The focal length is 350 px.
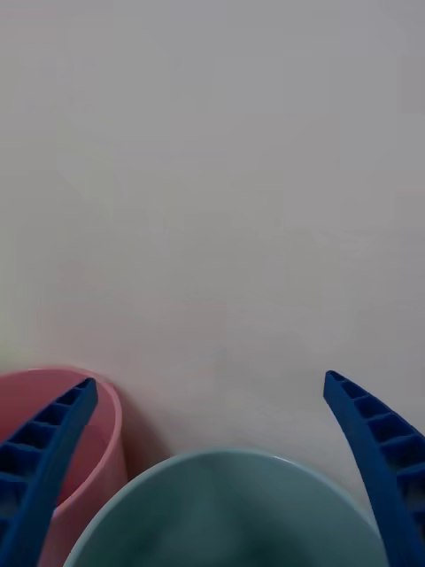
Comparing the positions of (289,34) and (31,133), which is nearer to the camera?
(289,34)

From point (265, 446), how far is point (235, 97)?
0.796 feet

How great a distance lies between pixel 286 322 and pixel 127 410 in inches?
7.03

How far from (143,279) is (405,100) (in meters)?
0.185

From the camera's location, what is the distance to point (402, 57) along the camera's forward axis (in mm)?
157

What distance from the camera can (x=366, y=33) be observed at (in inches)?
6.22

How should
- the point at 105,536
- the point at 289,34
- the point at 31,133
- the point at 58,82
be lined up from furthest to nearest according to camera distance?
1. the point at 31,133
2. the point at 58,82
3. the point at 105,536
4. the point at 289,34

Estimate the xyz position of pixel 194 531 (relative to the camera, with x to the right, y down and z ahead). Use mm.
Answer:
(-10, 167, 234)

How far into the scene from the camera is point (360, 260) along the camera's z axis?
19.2 centimetres

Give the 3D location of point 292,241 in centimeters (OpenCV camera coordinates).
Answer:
(4.9, -2.6, 20.2)

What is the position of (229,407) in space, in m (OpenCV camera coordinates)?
(0.016, 0.094, 0.267)

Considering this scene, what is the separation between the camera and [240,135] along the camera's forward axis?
0.191 meters

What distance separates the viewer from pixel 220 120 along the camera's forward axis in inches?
7.52

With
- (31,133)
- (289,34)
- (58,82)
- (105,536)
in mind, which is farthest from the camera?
(31,133)

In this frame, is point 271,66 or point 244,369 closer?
point 271,66

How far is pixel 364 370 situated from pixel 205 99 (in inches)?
7.29

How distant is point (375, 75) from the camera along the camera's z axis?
6.37 inches

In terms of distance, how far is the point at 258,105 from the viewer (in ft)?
0.598

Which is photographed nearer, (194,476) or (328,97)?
(328,97)

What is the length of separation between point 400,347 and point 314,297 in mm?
57

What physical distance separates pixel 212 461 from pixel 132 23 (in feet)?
0.874

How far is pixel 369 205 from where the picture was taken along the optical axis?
0.592 feet

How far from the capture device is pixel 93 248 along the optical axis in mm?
257
